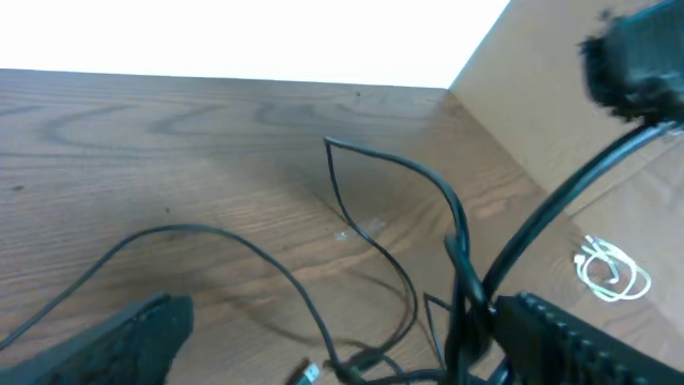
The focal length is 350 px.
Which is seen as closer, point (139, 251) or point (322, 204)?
point (139, 251)

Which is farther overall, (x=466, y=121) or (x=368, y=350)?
(x=466, y=121)

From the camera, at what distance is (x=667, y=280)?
60.0cm

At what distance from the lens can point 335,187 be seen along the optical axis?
0.476 meters

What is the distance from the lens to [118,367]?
6.6 centimetres

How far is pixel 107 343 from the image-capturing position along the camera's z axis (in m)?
0.066

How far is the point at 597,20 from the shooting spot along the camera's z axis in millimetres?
625

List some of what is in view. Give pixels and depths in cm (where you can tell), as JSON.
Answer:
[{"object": "cables", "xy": [386, 158]}, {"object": "small plug", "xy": [305, 371], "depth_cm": 30.7}]

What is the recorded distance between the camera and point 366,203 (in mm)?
483

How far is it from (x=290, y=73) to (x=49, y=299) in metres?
0.457

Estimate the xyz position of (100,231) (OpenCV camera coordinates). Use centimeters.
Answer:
(-22.1, 3.5, 31.1)

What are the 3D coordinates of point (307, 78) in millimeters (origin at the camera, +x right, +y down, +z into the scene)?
(-68, -205, 622)

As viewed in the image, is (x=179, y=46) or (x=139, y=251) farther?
(x=179, y=46)

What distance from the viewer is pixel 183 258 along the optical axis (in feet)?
1.072

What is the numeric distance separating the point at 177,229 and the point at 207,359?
12.9 centimetres

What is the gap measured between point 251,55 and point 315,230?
0.979 ft

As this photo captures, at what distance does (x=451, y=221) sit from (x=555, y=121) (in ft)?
1.198

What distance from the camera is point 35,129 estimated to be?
0.347 m
